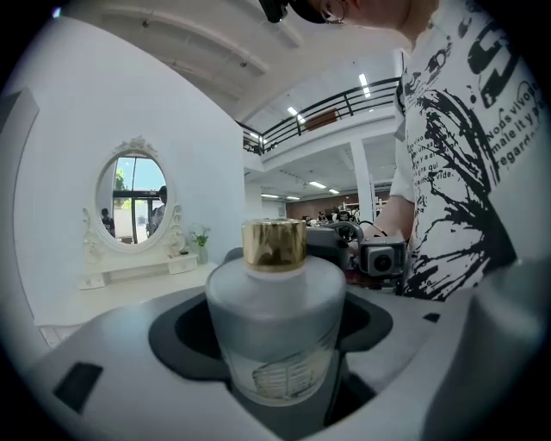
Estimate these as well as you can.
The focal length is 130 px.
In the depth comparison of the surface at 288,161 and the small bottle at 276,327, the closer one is the small bottle at 276,327.
